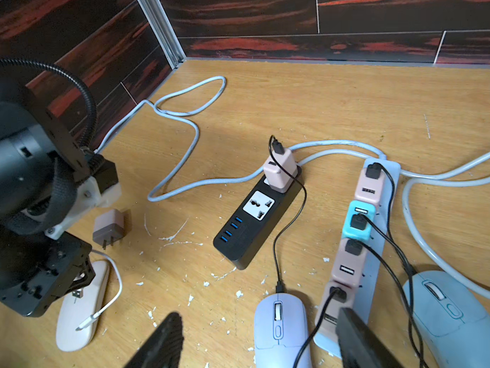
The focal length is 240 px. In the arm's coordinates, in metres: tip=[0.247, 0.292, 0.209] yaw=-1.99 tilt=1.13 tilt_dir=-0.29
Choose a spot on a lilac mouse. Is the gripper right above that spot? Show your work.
Lilac mouse: pixel (281, 337)
Where the gripper would land: (305, 358)
Gap right in the picture ≈ -0.021 m
Gap up in the picture ≈ 0.016 m
Picture right, in the arm's axes = (cos(yaw), sin(yaw)) = (cos(-1.99), sin(-1.99)) = (-0.407, -0.913)
Picture up, in the arm's axes = (-sin(yaw), cos(yaw)) = (0.913, -0.407)
Move = gap right · picture right + gap up · picture up = -0.021 · (-0.407, -0.913) + 0.016 · (0.913, -0.407) = (0.023, 0.013) m
Target = tip + move = (0.247, 0.292) + (0.023, 0.013) = (0.270, 0.305) m
Length of the move = √(0.023² + 0.013²) = 0.026 m
Lined up (within 0.02 m)? 0.026 ≥ 0.02, so no
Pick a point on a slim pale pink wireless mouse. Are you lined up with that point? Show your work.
Slim pale pink wireless mouse: pixel (74, 319)
Where the gripper would land: (305, 358)
Gap right in the picture ≈ -0.304 m
Gap up in the picture ≈ 0.043 m
Picture right, in the arm's axes = (cos(yaw), sin(yaw)) = (cos(-1.99), sin(-1.99)) = (-0.407, -0.913)
Picture up, in the arm's axes = (-sin(yaw), cos(yaw)) = (0.913, -0.407)
Move = gap right · picture right + gap up · picture up = -0.304 · (-0.407, -0.913) + 0.043 · (0.913, -0.407) = (0.163, 0.260) m
Target = tip + move = (0.247, 0.292) + (0.163, 0.260) = (0.410, 0.552) m
Length of the move = √(0.163² + 0.260²) = 0.307 m
Lined up (within 0.02 m)? 0.307 ≥ 0.02, so no
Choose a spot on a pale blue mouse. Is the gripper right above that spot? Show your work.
Pale blue mouse: pixel (462, 329)
Where the gripper would land: (305, 358)
Gap right in the picture ≈ 0.135 m
Gap up in the picture ≈ 0.019 m
Picture right, in the arm's axes = (cos(yaw), sin(yaw)) = (cos(-1.99), sin(-1.99)) = (-0.407, -0.913)
Picture up, in the arm's axes = (-sin(yaw), cos(yaw)) = (0.913, -0.407)
Move = gap right · picture right + gap up · picture up = 0.135 · (-0.407, -0.913) + 0.019 · (0.913, -0.407) = (-0.038, -0.131) m
Target = tip + move = (0.247, 0.292) + (-0.038, -0.131) = (0.209, 0.161) m
Length of the move = √((-0.038)² + (-0.131)²) = 0.136 m
Lined up (within 0.02 m)? 0.136 ≥ 0.02, so no
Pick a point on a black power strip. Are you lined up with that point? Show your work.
Black power strip: pixel (241, 241)
Where the gripper would land: (305, 358)
Gap right in the picture ≈ -0.069 m
Gap up in the picture ≈ 0.117 m
Picture right, in the arm's axes = (cos(yaw), sin(yaw)) = (cos(-1.99), sin(-1.99)) = (-0.407, -0.913)
Picture up, in the arm's axes = (-sin(yaw), cos(yaw)) = (0.913, -0.407)
Move = gap right · picture right + gap up · picture up = -0.069 · (-0.407, -0.913) + 0.117 · (0.913, -0.407) = (0.135, 0.015) m
Target = tip + move = (0.247, 0.292) + (0.135, 0.015) = (0.382, 0.307) m
Length of the move = √(0.135² + 0.015²) = 0.136 m
Lined up (within 0.02 m)? 0.136 ≥ 0.02, so no
